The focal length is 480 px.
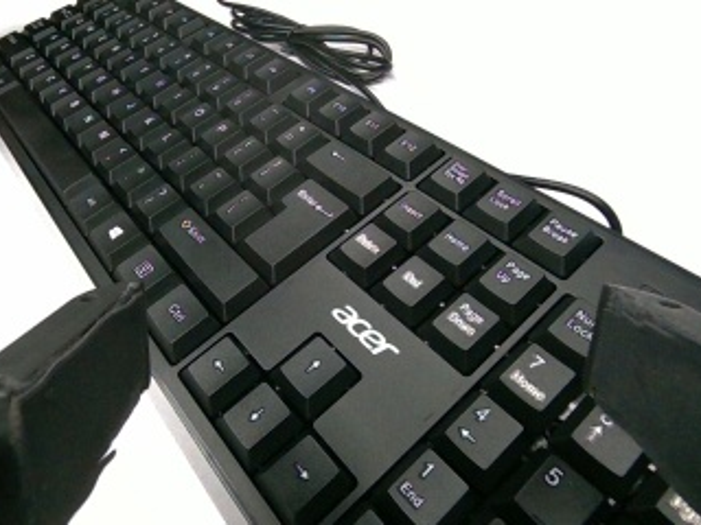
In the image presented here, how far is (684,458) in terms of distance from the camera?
0.07 m

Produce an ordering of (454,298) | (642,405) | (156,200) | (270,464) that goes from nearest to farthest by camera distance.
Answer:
(642,405) → (270,464) → (454,298) → (156,200)

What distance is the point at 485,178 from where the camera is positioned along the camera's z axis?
16.0cm

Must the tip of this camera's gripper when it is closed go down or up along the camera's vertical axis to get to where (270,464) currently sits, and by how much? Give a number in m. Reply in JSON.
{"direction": "down", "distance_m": 0.042}

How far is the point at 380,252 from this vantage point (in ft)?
0.48

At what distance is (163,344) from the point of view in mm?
140

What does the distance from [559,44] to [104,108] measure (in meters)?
0.22

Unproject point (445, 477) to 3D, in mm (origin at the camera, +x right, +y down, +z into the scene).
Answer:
(21, 49, 110)

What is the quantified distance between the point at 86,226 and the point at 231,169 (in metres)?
0.06

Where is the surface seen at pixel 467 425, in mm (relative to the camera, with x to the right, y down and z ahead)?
(28, 39, 115)

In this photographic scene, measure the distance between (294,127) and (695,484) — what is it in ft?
0.53

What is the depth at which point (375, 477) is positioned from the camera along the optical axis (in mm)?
112

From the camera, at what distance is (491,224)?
0.15 m

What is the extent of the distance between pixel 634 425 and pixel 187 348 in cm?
11.1

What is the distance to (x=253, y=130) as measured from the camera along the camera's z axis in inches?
7.61

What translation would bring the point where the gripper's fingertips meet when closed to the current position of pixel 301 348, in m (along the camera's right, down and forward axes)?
(-0.015, 0.016, 0.023)

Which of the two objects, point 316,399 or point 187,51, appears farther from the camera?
point 187,51

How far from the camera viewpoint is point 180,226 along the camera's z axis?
0.540 feet

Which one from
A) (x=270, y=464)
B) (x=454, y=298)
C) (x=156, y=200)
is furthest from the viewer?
(x=156, y=200)

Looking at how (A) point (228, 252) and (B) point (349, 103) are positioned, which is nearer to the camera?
(A) point (228, 252)

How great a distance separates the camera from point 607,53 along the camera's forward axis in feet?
0.74

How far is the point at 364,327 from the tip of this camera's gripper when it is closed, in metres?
0.03

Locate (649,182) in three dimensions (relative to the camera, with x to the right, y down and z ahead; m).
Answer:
(0.107, -0.029, 0.178)

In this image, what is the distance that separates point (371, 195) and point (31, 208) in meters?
0.16

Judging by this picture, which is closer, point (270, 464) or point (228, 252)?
point (270, 464)

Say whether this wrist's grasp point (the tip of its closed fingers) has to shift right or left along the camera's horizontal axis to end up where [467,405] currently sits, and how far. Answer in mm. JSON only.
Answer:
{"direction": "right", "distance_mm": 28}
